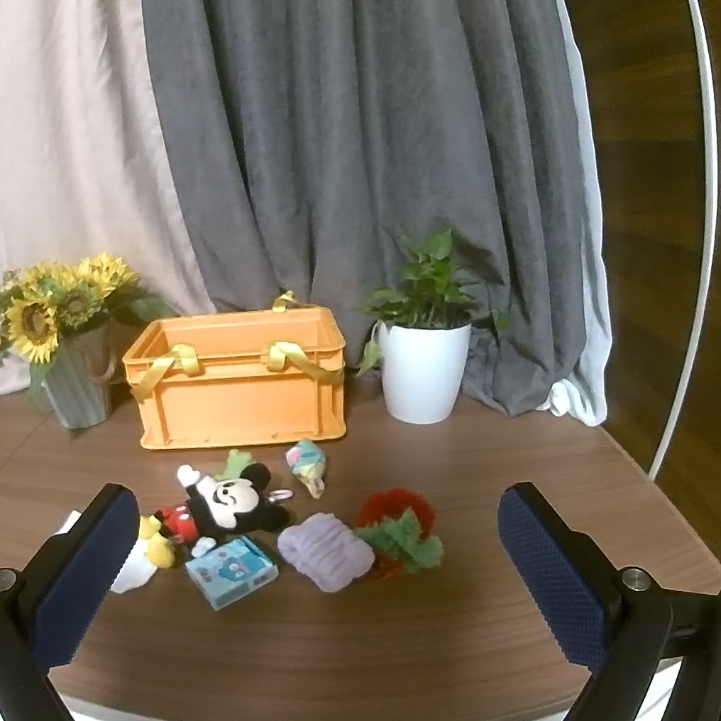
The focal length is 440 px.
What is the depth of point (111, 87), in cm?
56.2
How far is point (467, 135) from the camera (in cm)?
55.2
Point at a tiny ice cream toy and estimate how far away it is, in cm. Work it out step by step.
Location: (306, 465)
Edge pixels: (293, 446), (324, 482)
Size in pixels = sqrt((324 - 293)^2 + (482 - 446)^2) = 48 px
Actual size ≈ 5.7 cm
Distance from the camera = focal length * actual size / size in pixels = 440 * 5.7 / 48 = 52.2 cm
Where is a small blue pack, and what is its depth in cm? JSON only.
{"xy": [233, 572], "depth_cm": 35.5}
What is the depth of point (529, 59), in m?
0.458
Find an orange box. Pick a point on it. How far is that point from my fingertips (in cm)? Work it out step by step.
Where the fingertips would meet: pixel (322, 477), depth ≈ 12.9 cm
Orange box: pixel (240, 384), depth ≈ 55.8 cm
Ahead = object depth - fingertip depth = 55.8 - 12.9 = 42.9 cm
Right of the fingertips ≈ -10.1 cm
Down from the fingertips ≈ -0.1 cm
Distance = sqrt(ahead^2 + right^2 + down^2) = sqrt(42.9^2 + (-10.1)^2 + (-0.1)^2) = 44.1 cm
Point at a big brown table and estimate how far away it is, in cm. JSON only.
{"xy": [487, 635], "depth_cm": 30.2}
